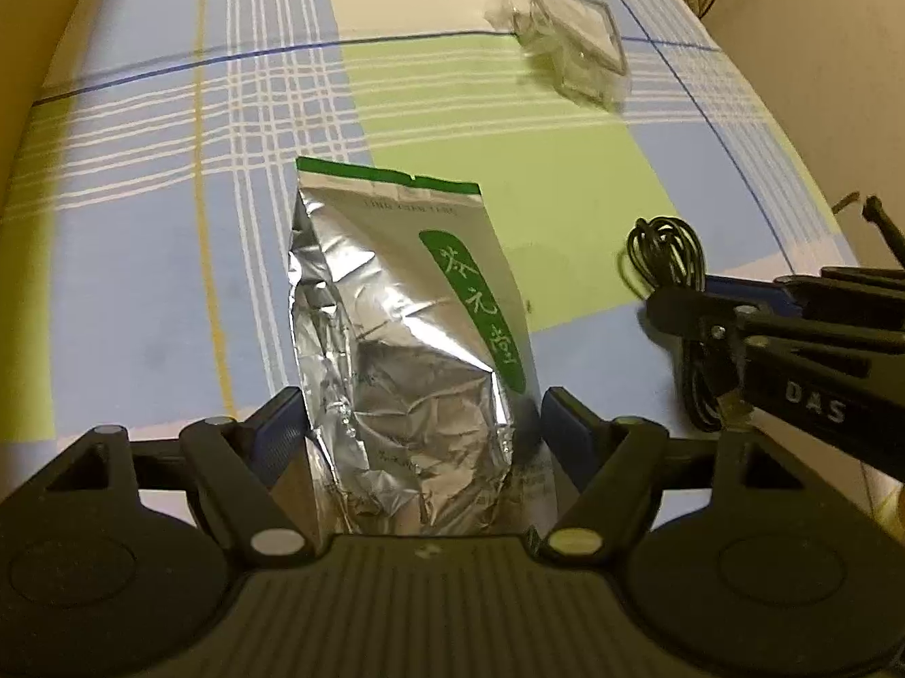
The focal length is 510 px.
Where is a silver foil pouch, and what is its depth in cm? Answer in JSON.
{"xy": [412, 348], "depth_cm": 13.5}
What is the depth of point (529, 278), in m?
0.21
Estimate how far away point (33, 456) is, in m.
0.13
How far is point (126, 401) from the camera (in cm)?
15.3
